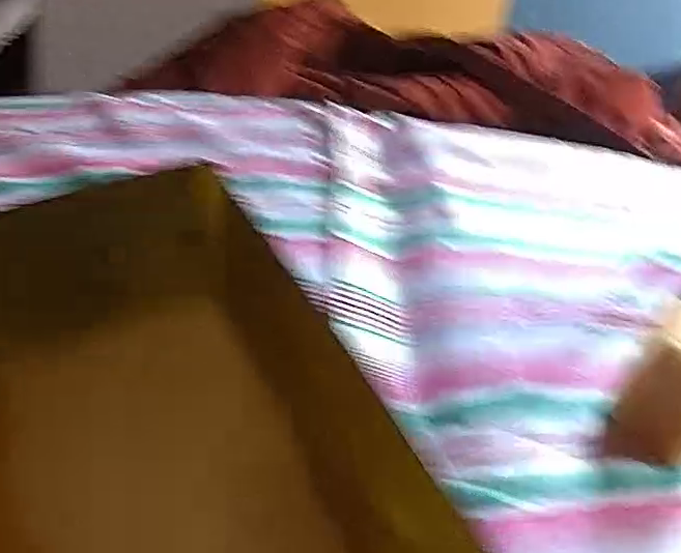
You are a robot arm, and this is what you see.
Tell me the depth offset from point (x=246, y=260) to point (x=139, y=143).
0.143 meters
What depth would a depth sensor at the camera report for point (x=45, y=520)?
0.217 meters
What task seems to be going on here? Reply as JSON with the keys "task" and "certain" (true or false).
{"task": "possibly moving an item into or out of an open box on a bed", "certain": false}
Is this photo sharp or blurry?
Blurry, as if from motion
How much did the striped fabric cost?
Can't tell from the photo
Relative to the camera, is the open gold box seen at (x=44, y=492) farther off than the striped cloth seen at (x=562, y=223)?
No
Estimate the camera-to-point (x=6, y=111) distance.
0.480 meters
